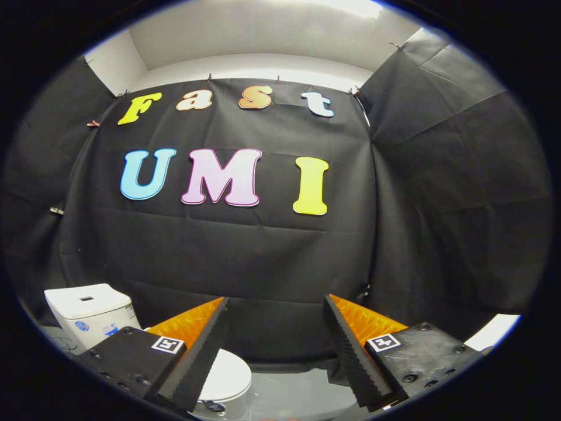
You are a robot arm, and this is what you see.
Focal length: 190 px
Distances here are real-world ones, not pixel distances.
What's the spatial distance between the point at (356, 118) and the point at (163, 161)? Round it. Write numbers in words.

Forty-eight inches

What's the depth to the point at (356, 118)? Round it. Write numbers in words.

Forty-two inches

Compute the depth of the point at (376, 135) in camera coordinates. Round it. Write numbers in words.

Thirty-seven inches

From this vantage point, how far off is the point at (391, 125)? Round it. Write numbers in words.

Thirty-two inches

